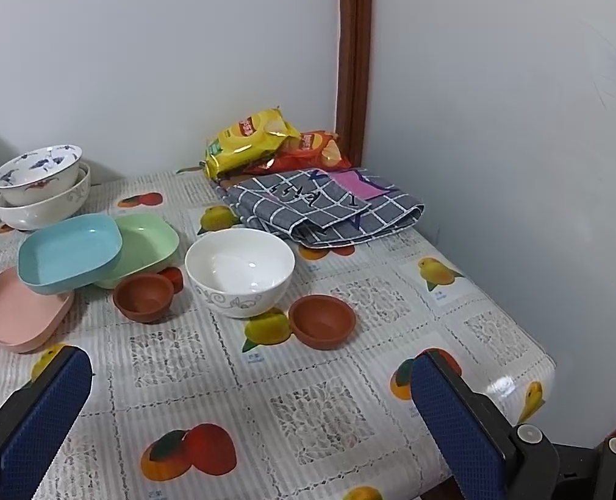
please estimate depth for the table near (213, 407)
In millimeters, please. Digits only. 322
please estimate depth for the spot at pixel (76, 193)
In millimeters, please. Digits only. 521
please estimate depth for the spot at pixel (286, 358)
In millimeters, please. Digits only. 379
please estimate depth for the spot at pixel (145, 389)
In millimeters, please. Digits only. 322
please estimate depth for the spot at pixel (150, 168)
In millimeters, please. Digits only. 730
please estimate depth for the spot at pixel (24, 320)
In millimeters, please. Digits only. 356
